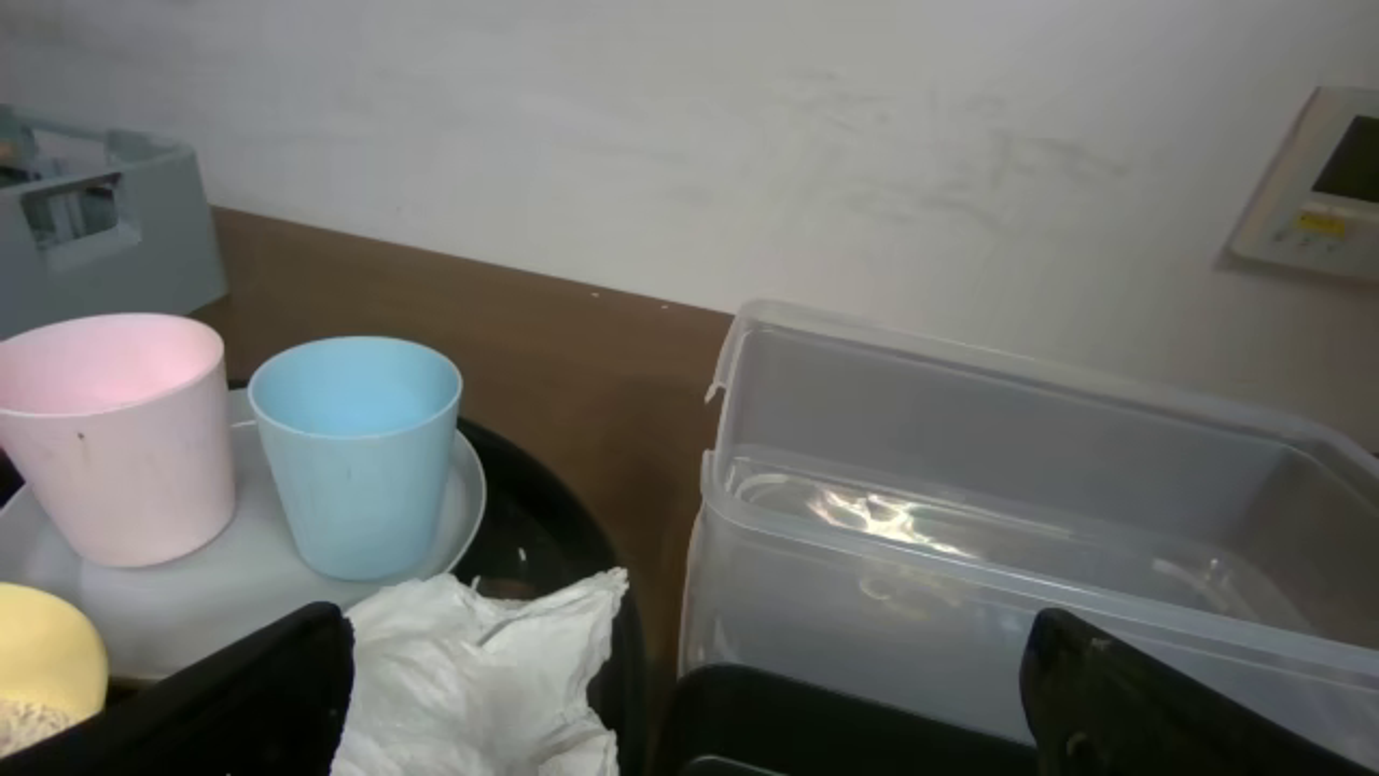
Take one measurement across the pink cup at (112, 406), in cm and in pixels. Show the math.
Actual span ~ 10.1 cm
Edges: (106, 316), (124, 565)
Apparent span = sqrt((124 - 106)**2 + (565 - 316)**2) = 250 px
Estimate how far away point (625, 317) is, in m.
0.587
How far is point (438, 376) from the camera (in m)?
0.295
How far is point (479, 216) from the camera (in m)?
0.621
